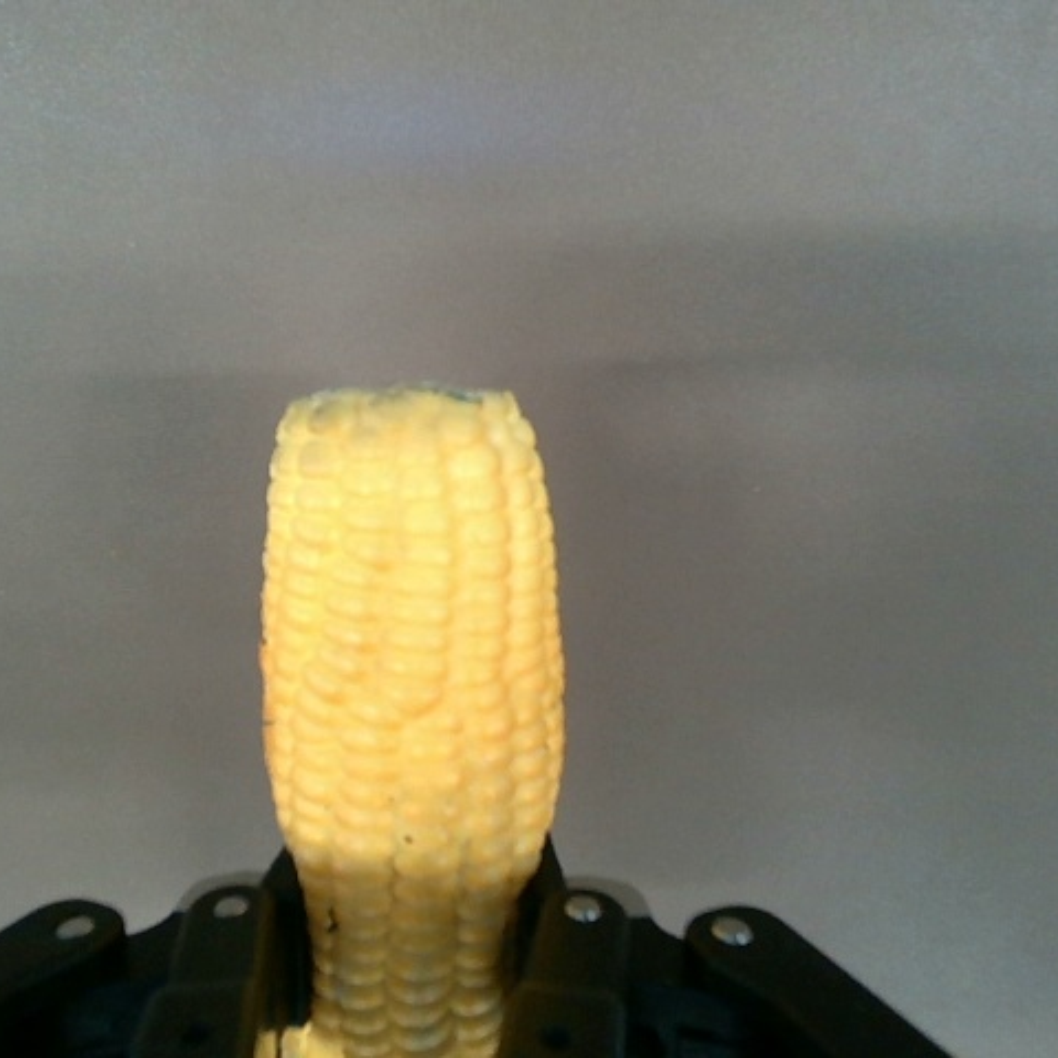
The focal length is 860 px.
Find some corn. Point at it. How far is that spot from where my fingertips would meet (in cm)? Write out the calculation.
Where the fingertips would meet: at (432, 843), depth ≈ 16.4 cm
Corn: at (411, 629), depth ≈ 11.1 cm
Forward = object depth - fingertip depth = 11.1 - 16.4 = -5.3 cm
Right of the fingertips ≈ 0.1 cm
Down from the fingertips ≈ -4.7 cm
Straight-line distance = √(forward² + right² + down²) = √((-5.3)² + 0.1² + (-4.7)²) = 7.1 cm
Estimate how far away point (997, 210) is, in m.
0.190
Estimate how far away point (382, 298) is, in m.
0.194
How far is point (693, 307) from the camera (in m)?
0.197
